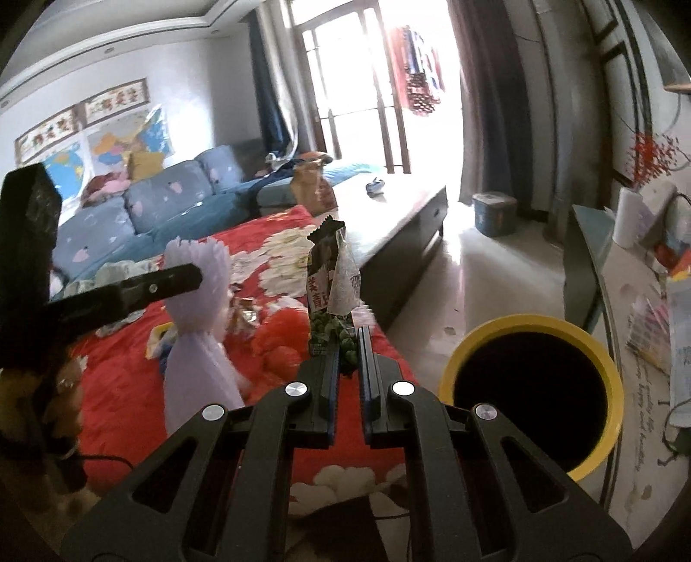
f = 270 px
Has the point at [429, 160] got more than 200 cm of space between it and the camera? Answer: yes
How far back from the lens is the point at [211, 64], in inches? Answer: 91.4 in
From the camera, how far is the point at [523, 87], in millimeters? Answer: 1158 mm
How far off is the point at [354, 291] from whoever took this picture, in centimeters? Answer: 11.7 cm
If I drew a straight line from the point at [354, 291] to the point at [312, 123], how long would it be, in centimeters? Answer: 300.6 cm
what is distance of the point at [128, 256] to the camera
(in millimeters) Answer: 1574 mm
